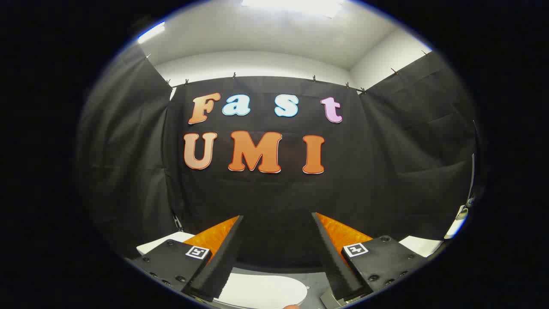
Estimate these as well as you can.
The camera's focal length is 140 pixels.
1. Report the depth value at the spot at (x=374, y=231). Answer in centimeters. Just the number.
84
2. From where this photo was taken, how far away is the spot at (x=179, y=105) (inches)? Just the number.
43
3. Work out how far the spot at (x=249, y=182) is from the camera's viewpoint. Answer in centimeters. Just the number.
97
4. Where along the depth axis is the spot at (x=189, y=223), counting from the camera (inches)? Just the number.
38
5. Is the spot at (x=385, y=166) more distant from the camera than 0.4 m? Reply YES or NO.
YES
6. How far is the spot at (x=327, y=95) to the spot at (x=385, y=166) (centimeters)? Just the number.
97
